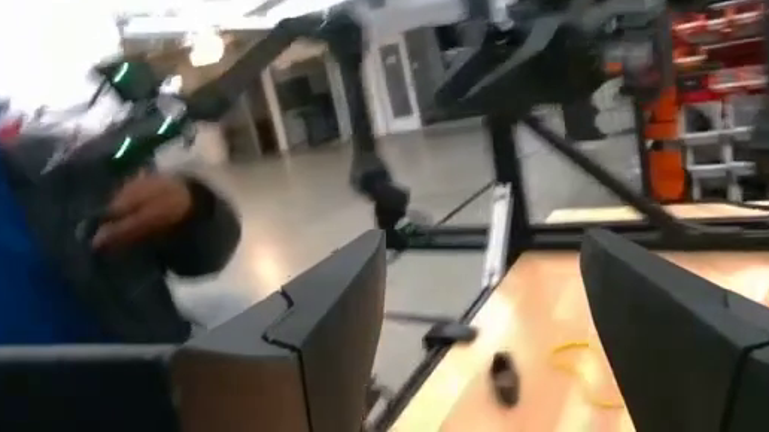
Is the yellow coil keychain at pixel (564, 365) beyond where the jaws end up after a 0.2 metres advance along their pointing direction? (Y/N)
Y
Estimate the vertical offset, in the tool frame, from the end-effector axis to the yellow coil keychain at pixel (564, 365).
0.286 metres down
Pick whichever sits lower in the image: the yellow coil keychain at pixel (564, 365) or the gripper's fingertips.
the yellow coil keychain at pixel (564, 365)
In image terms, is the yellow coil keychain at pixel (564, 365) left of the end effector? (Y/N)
N
